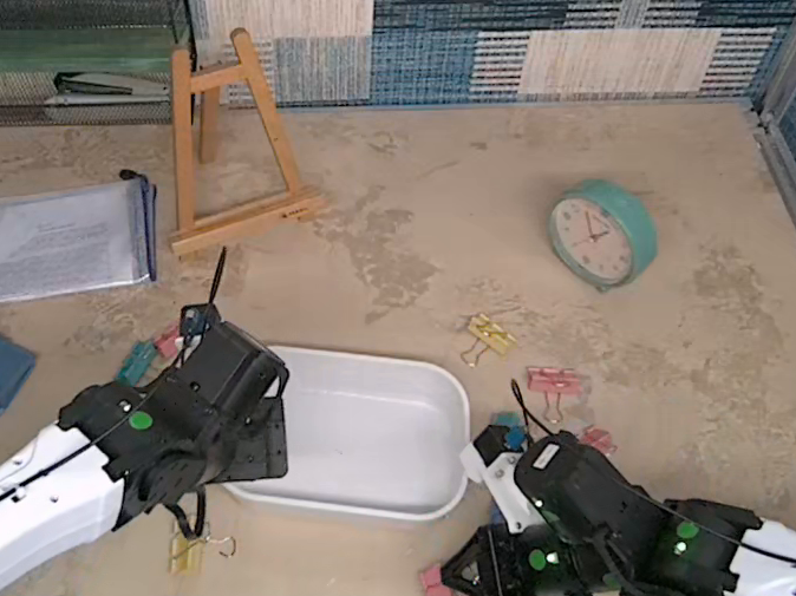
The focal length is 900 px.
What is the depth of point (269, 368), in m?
0.649
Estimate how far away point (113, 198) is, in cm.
113.1
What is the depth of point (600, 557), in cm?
63.2
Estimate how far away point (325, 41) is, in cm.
118.2
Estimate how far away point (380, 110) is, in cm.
125.9
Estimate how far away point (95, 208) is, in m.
1.124
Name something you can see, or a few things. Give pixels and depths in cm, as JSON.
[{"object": "yellow binder clip by fingers", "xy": [497, 340], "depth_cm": 98.3}, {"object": "clear zip document pouch", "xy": [14, 250], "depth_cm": 108.4}, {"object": "pink binder clip", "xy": [555, 384], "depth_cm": 93.4}, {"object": "green round alarm clock", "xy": [602, 235], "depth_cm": 99.2}, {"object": "black stapler on shelf", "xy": [66, 83], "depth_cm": 112.6}, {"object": "wooden mini easel", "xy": [190, 230], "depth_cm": 104.6}]
